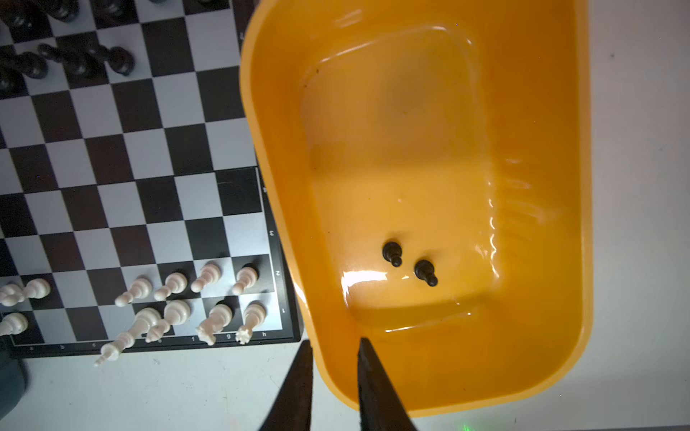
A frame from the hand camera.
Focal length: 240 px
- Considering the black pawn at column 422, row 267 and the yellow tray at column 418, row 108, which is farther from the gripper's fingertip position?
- The yellow tray
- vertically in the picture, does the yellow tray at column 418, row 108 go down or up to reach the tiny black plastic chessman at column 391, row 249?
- Down
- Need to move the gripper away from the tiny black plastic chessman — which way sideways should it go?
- Left
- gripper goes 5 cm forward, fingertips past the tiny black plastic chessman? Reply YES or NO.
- NO
